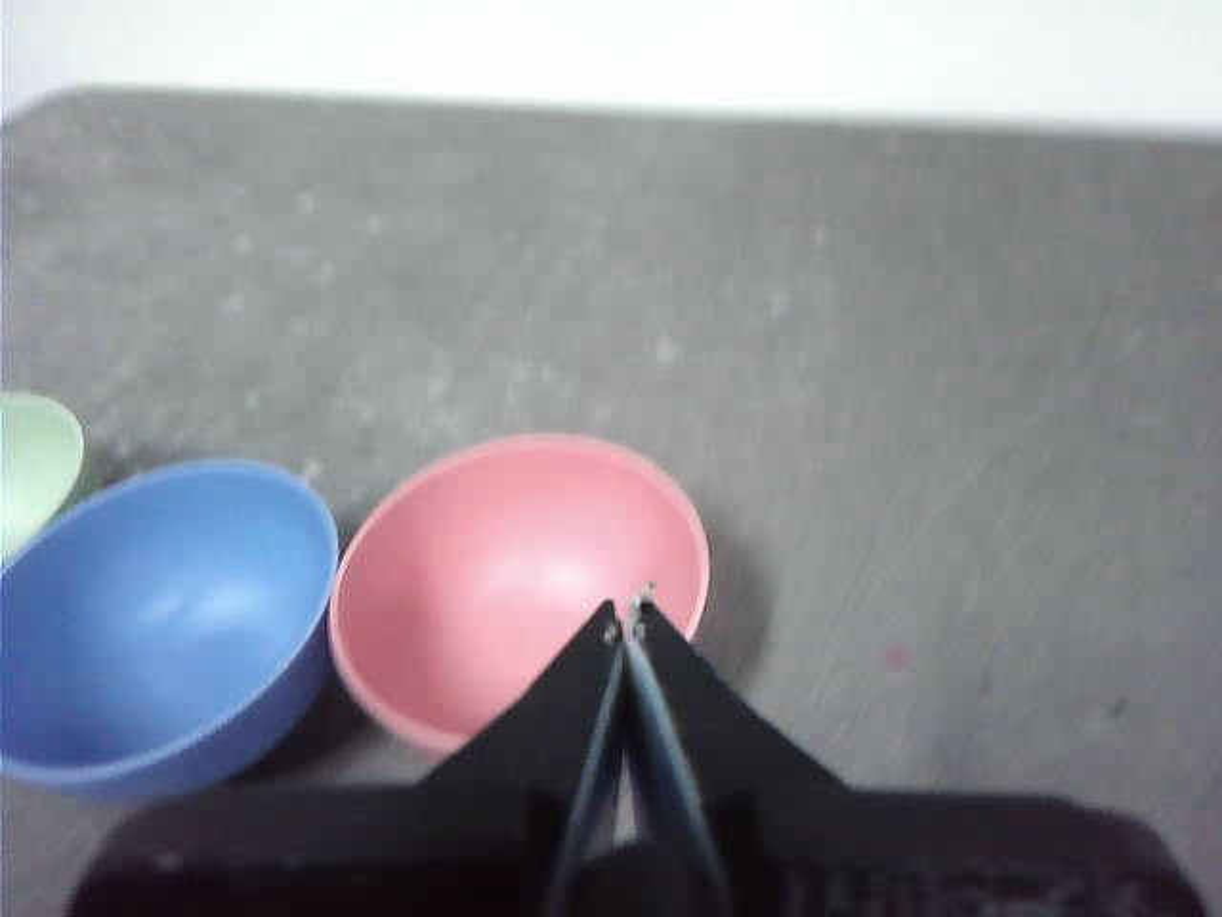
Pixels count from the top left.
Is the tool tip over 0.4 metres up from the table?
no
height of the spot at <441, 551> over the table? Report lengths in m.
0.037
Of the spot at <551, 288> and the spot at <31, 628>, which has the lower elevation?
spot at <551, 288>
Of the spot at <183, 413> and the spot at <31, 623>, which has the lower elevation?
spot at <183, 413>
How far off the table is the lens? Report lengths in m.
0.344
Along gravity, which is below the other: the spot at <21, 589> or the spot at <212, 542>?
spot at <212, 542>
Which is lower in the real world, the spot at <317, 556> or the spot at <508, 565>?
spot at <508, 565>
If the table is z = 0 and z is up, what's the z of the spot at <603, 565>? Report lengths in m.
0.021
